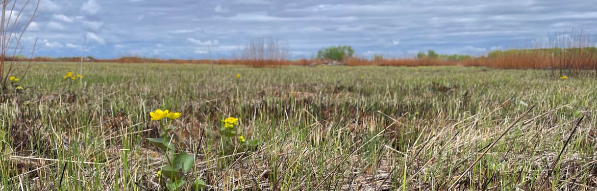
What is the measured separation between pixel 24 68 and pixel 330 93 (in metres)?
8.66

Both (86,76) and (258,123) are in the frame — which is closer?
(258,123)

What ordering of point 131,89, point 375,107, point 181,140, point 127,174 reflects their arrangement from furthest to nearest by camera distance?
point 131,89
point 375,107
point 181,140
point 127,174

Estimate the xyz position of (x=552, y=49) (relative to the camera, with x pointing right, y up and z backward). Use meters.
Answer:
(6.19, 1.13, -9.25)

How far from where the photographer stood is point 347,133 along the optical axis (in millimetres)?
2025

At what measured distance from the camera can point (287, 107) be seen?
314 centimetres

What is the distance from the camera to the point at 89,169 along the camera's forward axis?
146 centimetres

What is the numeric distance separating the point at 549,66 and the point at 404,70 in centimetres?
439

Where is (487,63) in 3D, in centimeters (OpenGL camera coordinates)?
(897, 153, -1802)

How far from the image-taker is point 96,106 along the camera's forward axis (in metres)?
3.01

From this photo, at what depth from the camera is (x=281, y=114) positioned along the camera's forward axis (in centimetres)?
253

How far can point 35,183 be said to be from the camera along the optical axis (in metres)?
1.36

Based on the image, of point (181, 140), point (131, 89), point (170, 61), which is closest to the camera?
point (181, 140)

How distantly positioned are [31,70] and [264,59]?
7.16m

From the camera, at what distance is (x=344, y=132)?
7.18ft

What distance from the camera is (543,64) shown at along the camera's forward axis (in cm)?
1164

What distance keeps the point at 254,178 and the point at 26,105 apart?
2.59 m

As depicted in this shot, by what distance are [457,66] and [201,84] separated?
16889mm

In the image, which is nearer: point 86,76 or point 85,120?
point 85,120

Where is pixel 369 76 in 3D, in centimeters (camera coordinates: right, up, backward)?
(154, 41, -823)

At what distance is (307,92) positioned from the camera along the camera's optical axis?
15.5 feet

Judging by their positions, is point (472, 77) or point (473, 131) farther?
point (472, 77)

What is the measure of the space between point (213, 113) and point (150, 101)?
800 mm
